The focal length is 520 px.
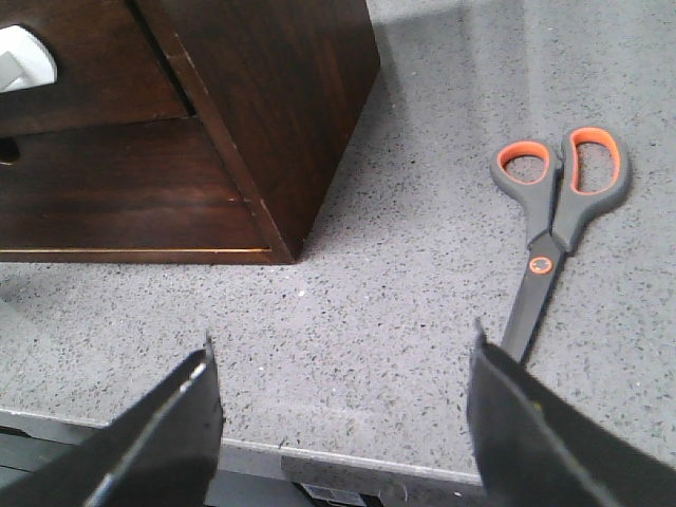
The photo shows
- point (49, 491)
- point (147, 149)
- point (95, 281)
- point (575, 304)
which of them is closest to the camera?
point (49, 491)

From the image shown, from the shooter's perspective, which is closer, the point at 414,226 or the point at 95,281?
the point at 414,226

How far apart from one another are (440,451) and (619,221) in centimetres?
16.0

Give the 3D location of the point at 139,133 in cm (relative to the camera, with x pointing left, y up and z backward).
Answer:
(10.8, 5.8, -27.9)

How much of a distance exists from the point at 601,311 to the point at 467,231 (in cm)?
8.8

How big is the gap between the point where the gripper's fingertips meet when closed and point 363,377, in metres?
0.149

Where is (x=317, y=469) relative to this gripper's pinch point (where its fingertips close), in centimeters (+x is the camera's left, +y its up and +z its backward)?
(1.2, -7.6, -13.0)

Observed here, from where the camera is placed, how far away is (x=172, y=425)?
0.087 m

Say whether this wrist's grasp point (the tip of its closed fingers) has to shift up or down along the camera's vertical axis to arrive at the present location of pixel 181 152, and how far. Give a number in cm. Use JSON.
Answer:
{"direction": "up", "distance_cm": 8.1}

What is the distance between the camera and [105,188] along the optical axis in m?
0.323

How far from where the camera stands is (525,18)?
48.0cm

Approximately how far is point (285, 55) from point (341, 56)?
96mm

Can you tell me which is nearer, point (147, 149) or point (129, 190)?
point (147, 149)

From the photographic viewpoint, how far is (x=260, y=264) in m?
0.343

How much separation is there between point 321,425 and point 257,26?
8.43 inches

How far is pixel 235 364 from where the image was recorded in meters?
0.291

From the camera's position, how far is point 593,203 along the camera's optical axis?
28.4 cm

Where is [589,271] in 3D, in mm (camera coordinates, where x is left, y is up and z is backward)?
(-127, -15, -267)

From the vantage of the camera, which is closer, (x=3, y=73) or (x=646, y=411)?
(x=646, y=411)

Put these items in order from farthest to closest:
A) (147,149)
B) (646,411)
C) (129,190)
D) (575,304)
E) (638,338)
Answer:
(129,190), (147,149), (575,304), (638,338), (646,411)

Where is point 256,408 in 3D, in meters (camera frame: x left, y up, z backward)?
(0.044, -0.085, -0.267)

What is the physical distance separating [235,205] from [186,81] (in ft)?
0.267

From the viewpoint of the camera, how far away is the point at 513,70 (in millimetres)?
423

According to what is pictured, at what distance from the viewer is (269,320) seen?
306 millimetres

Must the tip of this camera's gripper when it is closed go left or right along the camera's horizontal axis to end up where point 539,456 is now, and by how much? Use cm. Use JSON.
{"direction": "right", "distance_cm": 2.9}

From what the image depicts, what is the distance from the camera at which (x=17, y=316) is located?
37.8cm

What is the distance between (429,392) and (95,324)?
0.755 feet
